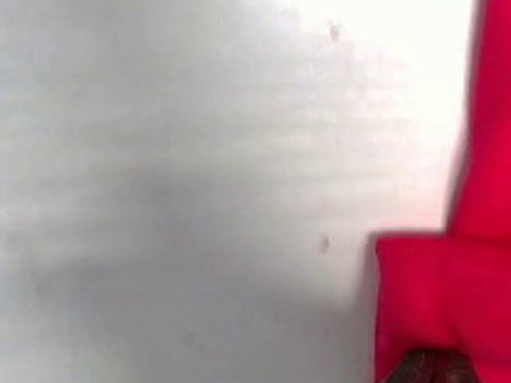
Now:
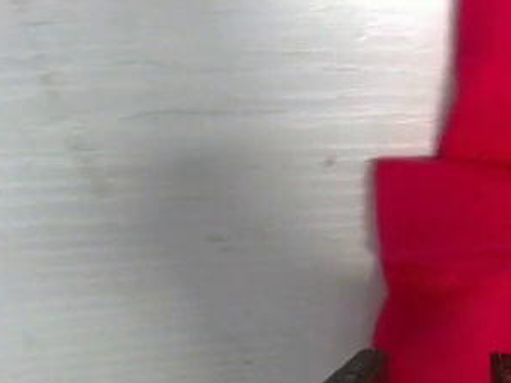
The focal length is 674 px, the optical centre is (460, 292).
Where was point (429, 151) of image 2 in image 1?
[438, 225]
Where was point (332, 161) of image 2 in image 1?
[324, 241]
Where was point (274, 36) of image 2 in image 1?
[255, 100]
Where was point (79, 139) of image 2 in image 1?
[13, 226]
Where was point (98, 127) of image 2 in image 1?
[37, 211]
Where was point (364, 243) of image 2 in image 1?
[360, 331]
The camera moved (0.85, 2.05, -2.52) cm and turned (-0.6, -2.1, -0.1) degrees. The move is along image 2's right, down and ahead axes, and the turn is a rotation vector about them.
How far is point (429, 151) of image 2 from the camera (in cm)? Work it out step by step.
Same point in image 1: (438, 225)
Lens distortion: small
Without the rotation = (438, 225) rotated by (0.6, 2.1, 0.1) degrees = (463, 218)
Disparity in y = 218 − 151 = 67 px
Pixels from centre = 218 − 292 = -74 px
Depth = (focal length × move down − pixels from centre × move ahead) ÷ disparity = (674 × 2.05 − (-74) × (-2.52)) ÷ 67 = (1381.7 − 186.48) ÷ 67 = 1195.22 ÷ 67 = 17.8 cm
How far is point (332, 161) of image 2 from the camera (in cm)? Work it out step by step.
Same point in image 1: (324, 241)
Lens distortion: small
Without the rotation = (324, 241) rotated by (0.6, 2.1, 0.1) degrees = (350, 234)
Disparity in y = 234 − 161 = 73 px
Pixels from centre = 234 − 292 = -58 px
Depth = (focal length × move down − pixels from centre × move ahead) ÷ disparity = (674 × 2.05 − (-58) × (-2.52)) ÷ 73 = (1381.7 − 146.16) ÷ 73 = 1235.54 ÷ 73 = 16.9 cm
